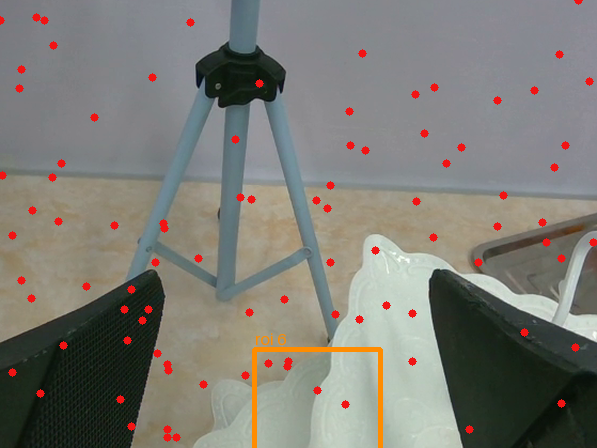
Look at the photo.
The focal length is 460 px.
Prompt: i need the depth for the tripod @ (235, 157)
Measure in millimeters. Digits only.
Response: 379

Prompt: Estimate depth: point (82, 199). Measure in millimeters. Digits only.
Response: 620

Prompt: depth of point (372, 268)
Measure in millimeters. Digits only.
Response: 250

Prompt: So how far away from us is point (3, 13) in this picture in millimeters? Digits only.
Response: 510

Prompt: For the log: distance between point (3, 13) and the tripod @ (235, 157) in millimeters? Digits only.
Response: 359

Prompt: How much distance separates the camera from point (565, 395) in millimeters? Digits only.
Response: 74

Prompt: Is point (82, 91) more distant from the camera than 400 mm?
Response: Yes

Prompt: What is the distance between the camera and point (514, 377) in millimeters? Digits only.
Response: 91

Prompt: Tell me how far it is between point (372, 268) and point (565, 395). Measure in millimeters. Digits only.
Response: 176

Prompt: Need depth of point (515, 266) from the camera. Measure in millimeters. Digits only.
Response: 654

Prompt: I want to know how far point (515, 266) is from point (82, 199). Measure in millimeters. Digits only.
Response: 608

